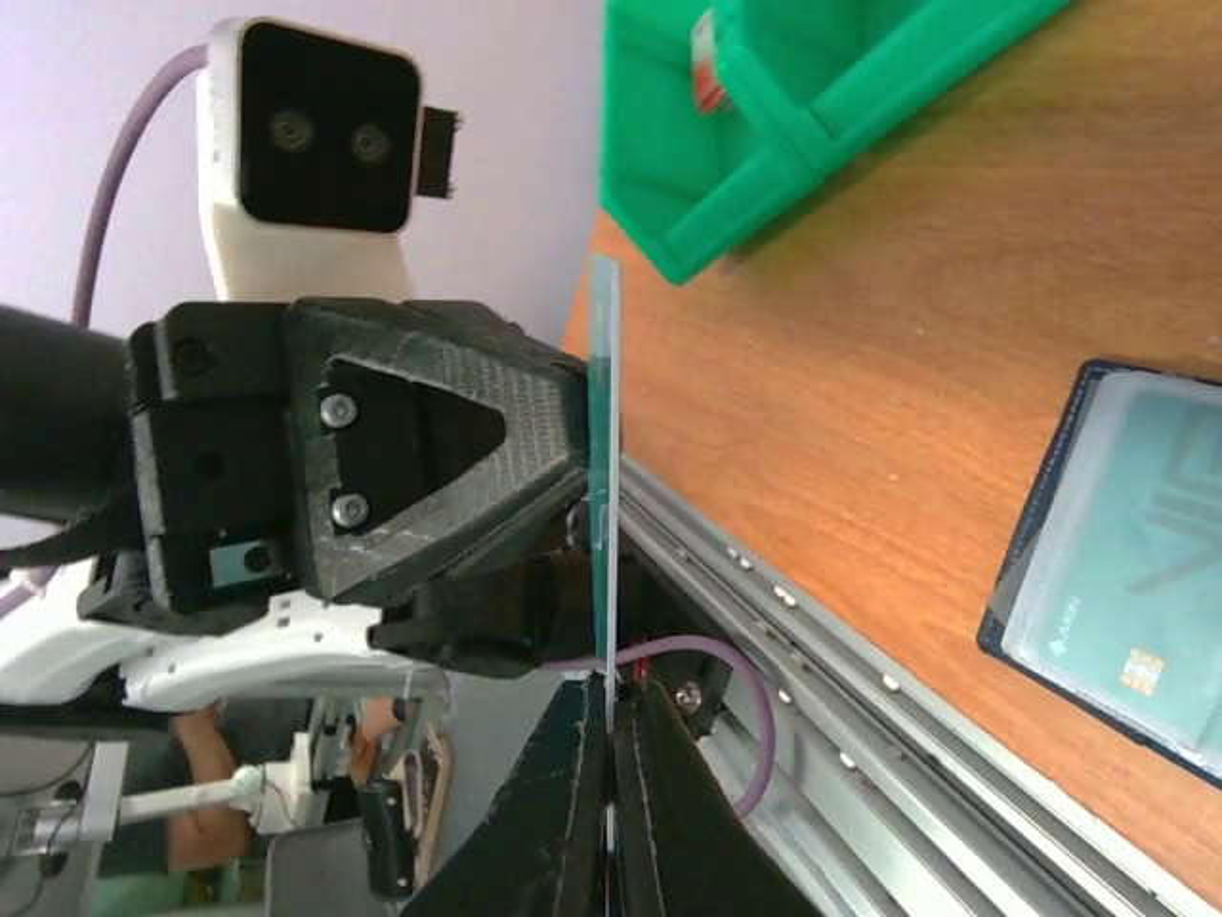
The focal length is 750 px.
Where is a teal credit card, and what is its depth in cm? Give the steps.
Position in the image: (1117, 610)
Opposite edges: (1114, 377), (1114, 713)
Span in the image = 713 - 377 = 336 px
Physical span ≈ 9.7 cm
Depth = focal length · physical span / span in the image = 750 · 9.7 / 336 = 21.7 cm
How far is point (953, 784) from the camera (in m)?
0.274
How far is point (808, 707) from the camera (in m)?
0.329
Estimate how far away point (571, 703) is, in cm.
8.4
